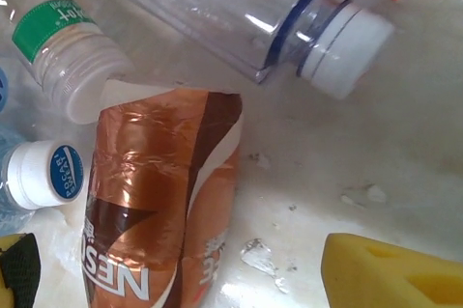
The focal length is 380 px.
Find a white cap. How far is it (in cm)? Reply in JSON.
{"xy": [346, 49], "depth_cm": 12.6}
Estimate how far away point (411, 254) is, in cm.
7.7
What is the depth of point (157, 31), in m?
0.200
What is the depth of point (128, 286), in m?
0.130
